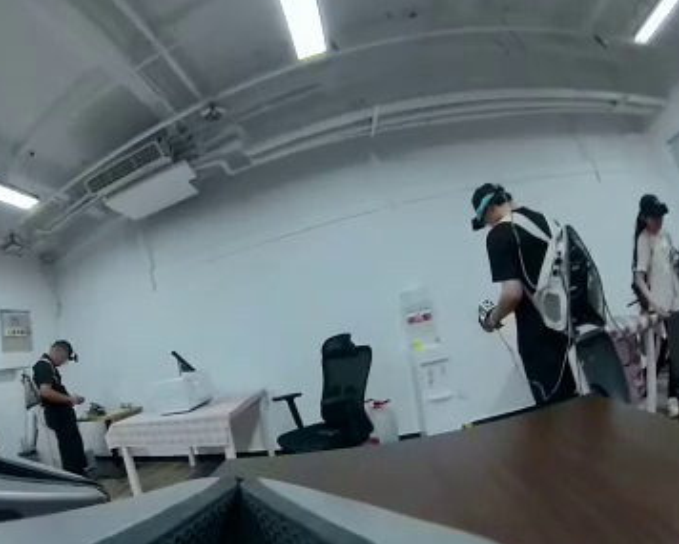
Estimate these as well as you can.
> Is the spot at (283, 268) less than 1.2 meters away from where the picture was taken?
No
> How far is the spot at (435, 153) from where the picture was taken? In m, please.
2.95
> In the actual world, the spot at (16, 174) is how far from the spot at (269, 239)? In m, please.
2.81
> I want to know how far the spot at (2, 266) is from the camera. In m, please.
2.05
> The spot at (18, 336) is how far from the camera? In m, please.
2.00
